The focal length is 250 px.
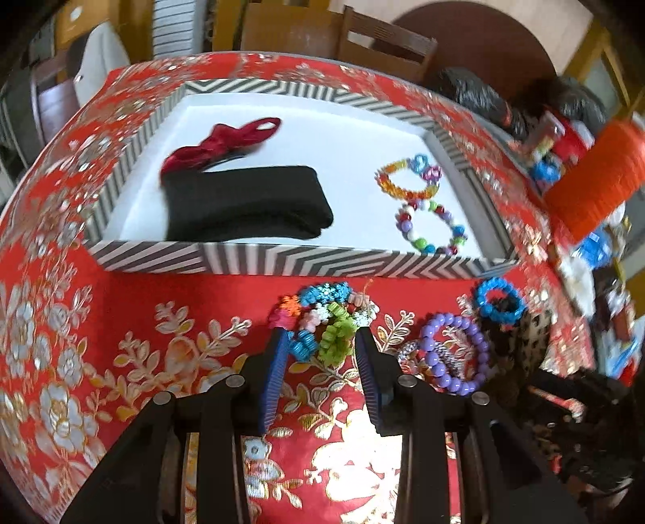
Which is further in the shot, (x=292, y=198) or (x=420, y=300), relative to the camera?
(x=420, y=300)

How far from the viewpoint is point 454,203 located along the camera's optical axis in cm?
23.9

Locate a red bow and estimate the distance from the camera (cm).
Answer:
[226,141], 16.7 cm

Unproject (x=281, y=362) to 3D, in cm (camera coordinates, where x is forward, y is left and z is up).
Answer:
(10.1, 1.8, -3.9)

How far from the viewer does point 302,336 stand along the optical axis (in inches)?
5.08

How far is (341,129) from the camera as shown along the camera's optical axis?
24.7 cm

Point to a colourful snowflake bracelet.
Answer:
[323,319]

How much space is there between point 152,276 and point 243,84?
22.9 centimetres

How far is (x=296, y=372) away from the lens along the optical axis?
0.422ft

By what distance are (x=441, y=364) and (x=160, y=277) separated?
18.5 cm

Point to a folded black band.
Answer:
(246, 202)

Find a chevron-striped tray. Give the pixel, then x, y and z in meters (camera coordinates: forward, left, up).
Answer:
[282,262], at (0.133, 0.022, 0.004)

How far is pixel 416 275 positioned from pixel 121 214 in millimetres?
218

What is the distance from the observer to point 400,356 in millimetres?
137

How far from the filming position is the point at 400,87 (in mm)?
420

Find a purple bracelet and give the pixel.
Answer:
[448, 319]

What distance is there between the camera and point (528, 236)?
273 mm

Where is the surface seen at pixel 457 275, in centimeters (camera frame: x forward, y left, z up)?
(17.7, -10.7, -0.3)

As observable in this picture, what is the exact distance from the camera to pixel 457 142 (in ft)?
1.138

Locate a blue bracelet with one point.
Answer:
(500, 288)

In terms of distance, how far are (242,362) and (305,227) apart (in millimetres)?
91

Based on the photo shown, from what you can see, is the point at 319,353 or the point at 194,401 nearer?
the point at 194,401

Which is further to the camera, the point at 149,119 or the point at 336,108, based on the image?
the point at 336,108
